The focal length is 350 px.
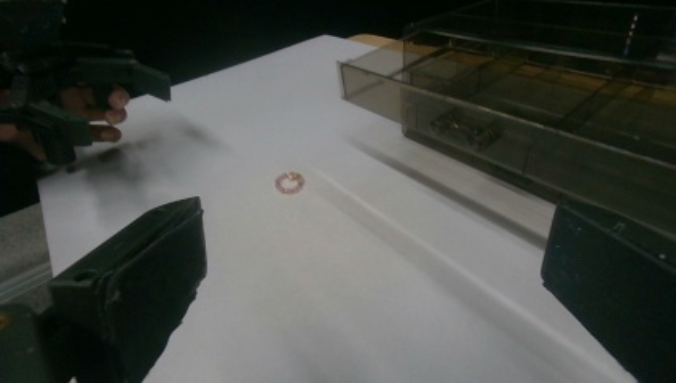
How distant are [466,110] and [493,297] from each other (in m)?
0.108

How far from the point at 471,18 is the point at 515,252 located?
0.219 meters

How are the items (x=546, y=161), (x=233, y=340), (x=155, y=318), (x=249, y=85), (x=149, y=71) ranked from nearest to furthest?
1. (x=155, y=318)
2. (x=546, y=161)
3. (x=233, y=340)
4. (x=149, y=71)
5. (x=249, y=85)

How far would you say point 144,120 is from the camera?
44.4 cm

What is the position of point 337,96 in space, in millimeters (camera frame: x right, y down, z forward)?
(0, -120, 440)

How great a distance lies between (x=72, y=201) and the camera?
1.048ft

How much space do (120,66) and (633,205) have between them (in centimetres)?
38.3

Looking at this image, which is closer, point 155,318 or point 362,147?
point 155,318

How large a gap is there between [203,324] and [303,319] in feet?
0.200

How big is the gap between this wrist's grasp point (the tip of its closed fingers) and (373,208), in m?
0.160

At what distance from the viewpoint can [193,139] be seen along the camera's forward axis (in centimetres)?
38.9

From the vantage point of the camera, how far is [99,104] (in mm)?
332

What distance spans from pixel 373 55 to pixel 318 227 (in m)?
0.139

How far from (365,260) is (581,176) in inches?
5.12

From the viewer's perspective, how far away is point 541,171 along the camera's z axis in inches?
6.66

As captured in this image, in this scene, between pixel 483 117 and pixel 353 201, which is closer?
pixel 483 117

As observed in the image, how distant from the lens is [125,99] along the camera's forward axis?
0.327 meters

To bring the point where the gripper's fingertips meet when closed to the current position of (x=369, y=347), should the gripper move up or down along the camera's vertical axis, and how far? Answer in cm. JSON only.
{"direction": "down", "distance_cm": 7.7}

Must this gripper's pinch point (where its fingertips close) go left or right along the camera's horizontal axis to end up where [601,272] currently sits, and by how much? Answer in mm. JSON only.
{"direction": "right", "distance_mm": 48}

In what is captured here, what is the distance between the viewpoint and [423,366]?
0.175 m

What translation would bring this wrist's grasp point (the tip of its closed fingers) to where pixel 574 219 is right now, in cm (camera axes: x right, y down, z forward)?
(4.6, 0.0, -3.3)

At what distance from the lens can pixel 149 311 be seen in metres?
0.063

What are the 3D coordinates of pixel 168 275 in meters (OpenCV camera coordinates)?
(-0.034, 0.017, 0.069)

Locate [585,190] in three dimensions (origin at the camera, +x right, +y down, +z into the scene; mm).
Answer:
(113, 0, 157)

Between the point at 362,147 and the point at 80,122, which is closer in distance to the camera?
the point at 80,122

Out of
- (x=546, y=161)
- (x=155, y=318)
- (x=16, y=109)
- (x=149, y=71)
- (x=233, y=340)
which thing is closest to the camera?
(x=155, y=318)

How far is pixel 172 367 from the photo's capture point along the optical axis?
0.188m
